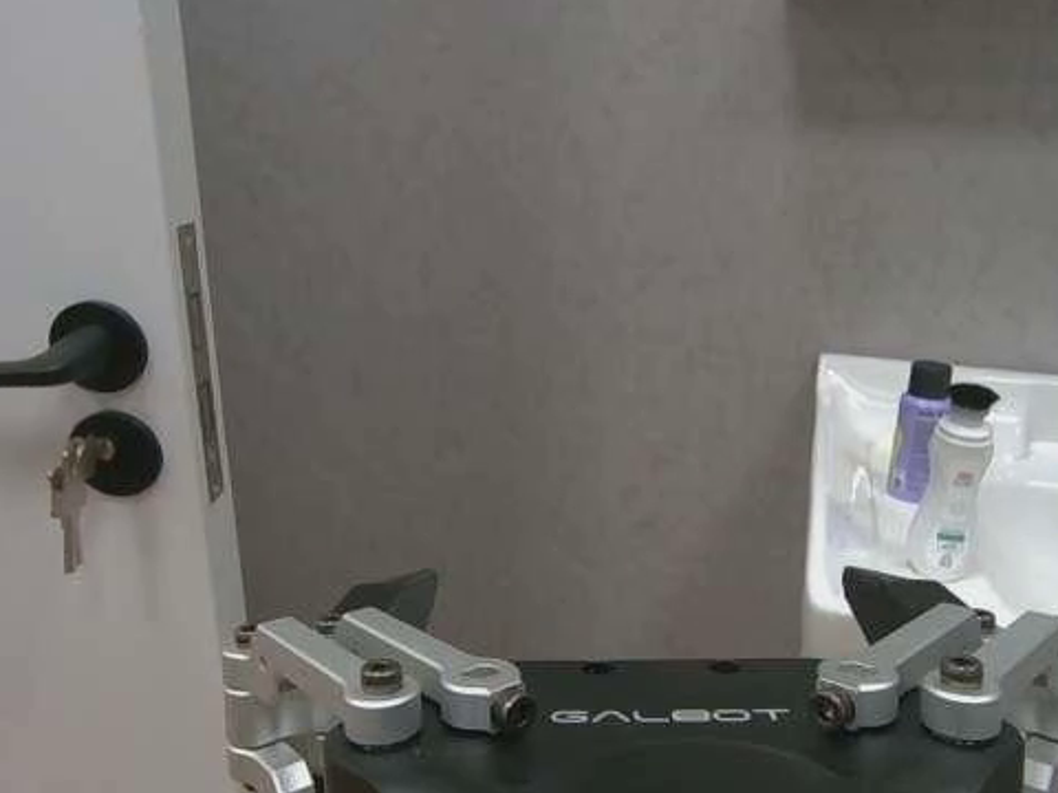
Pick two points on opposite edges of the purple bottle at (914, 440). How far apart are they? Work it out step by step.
Actual size ≈ 12.9 cm
Edges: (898, 499), (936, 362)
Apparent size = sqrt((936 - 898)^2 + (499 - 362)^2) = 142 px
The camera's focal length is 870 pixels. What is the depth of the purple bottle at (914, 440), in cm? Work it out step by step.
Depth = focal length * actual size / apparent size = 870 * 12.9 / 142 = 79.0 cm
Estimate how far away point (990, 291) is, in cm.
89.9
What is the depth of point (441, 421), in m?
1.112
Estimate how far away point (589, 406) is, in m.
1.054
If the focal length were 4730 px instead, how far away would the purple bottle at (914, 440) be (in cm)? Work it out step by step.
Depth = focal length * actual size / apparent size = 4730 * 12.9 / 142 = 429.7 cm
